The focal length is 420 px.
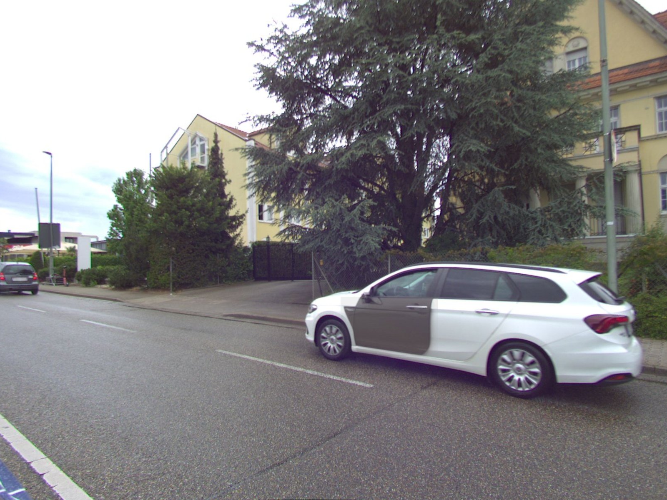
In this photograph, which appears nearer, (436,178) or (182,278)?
(436,178)

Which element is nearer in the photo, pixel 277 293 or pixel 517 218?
pixel 517 218

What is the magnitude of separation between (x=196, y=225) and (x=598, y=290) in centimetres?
1695

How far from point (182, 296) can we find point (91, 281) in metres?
9.35

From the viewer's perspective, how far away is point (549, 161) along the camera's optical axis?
40.8ft

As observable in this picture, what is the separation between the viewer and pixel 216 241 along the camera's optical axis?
21.6 m

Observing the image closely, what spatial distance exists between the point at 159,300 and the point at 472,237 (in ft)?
39.8

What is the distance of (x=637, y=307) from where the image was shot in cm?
417

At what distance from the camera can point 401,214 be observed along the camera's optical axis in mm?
16848

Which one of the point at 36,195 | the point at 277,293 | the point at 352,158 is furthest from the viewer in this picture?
the point at 36,195

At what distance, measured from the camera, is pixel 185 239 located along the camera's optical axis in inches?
730

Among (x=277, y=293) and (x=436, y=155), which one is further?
(x=277, y=293)

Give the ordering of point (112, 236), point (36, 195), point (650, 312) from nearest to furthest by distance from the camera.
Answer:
point (650, 312)
point (36, 195)
point (112, 236)

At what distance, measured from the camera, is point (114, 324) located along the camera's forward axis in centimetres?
1000

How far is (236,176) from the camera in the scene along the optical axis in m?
34.7

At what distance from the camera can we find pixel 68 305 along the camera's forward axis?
15.0 meters

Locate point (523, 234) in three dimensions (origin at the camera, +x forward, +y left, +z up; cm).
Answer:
(1273, -565, 44)

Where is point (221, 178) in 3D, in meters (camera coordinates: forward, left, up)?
(22.37, 6.11, 3.77)

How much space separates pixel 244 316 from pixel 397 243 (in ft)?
31.0

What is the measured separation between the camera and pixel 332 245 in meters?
14.6

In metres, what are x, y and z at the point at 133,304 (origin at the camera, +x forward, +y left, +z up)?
(15.76, 7.78, -2.05)

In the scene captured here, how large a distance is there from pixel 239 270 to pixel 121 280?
588 centimetres

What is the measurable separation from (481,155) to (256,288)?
11416 millimetres
